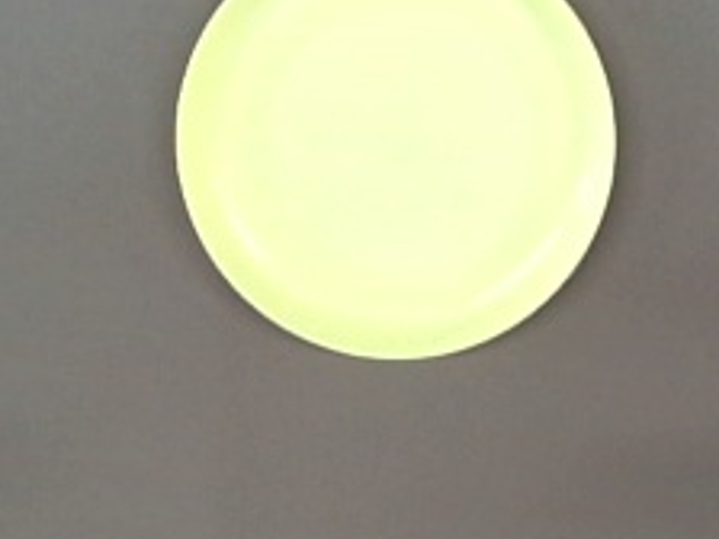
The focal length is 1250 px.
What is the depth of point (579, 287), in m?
0.554
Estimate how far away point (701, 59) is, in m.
0.525
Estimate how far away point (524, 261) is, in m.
0.545
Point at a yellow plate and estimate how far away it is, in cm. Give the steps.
Location: (396, 113)
Opposite edges: (178, 139), (614, 139)
Size in the image = 614 − 178 = 436 px
Real size ≈ 18.5 cm
Distance = focal length × real size / size in the image = 1250 × 18.5 / 436 = 53.0 cm
